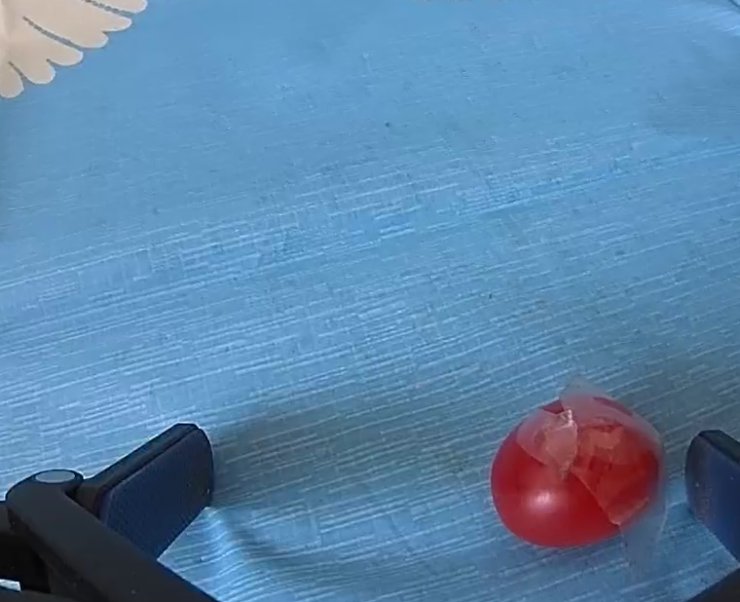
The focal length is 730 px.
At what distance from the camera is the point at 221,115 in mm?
233

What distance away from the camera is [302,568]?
0.450 feet

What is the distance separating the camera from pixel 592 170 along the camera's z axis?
207mm

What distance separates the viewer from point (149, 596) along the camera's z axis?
0.072 m

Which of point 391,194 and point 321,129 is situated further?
point 321,129

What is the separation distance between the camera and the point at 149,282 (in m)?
0.187

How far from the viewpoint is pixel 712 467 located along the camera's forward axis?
121mm

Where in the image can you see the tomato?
(573, 483)

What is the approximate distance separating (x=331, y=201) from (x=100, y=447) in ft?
0.304

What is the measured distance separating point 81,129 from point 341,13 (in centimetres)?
11.2

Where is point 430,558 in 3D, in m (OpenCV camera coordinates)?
(0.011, 0.051, 0.136)

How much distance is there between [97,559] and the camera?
0.079 metres

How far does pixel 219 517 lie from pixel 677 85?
0.208 metres

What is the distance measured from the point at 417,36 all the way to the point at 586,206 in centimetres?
10.6

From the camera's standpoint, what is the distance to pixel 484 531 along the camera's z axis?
0.139 metres

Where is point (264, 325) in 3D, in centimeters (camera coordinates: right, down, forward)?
(-2.6, 0.6, 17.7)

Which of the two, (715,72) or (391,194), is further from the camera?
(715,72)

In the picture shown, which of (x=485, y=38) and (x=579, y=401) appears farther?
(x=485, y=38)
